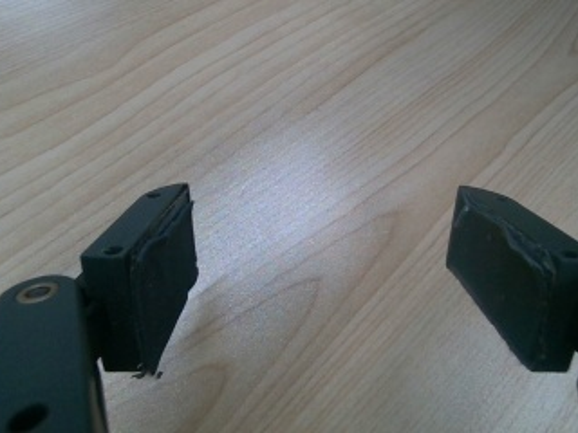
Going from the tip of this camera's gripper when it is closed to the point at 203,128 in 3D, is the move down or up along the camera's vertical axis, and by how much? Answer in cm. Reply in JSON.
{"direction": "up", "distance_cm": 3.0}

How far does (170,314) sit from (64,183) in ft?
0.261

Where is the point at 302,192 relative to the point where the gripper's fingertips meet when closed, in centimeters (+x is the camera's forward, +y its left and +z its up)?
(3.7, 0.2, 0.4)

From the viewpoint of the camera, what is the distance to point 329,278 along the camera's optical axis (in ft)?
0.431

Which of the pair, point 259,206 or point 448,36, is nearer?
point 259,206

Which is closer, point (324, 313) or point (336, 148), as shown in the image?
point (324, 313)

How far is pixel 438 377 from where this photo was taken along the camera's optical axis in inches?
4.74

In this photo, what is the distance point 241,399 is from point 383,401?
0.139ft

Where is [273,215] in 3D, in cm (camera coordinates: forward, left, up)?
(14.0, 0.5, 0.0)

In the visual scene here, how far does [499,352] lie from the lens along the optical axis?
12.5 centimetres

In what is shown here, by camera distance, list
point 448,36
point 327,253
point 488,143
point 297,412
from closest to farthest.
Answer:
point 297,412 < point 327,253 < point 488,143 < point 448,36

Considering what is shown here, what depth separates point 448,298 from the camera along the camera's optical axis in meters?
0.132

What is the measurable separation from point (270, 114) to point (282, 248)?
58mm

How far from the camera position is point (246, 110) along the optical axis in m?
0.159

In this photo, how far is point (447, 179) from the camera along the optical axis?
152 millimetres

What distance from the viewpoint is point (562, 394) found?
12.1 cm

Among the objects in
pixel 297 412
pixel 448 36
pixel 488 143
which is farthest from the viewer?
pixel 448 36

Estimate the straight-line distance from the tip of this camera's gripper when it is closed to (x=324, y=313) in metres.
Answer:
0.041

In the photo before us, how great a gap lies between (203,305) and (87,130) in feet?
0.268

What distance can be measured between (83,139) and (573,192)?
0.630 ft

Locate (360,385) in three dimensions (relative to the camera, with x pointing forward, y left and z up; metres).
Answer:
(0.118, -0.022, -0.051)

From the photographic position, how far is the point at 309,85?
16.7 cm

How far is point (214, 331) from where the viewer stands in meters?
0.121

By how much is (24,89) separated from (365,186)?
0.453 feet

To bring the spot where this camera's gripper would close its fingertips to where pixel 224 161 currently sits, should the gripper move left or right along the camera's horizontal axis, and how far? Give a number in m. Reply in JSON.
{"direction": "left", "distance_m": 0.031}

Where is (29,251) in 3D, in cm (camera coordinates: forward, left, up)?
(12.7, 8.3, -1.1)
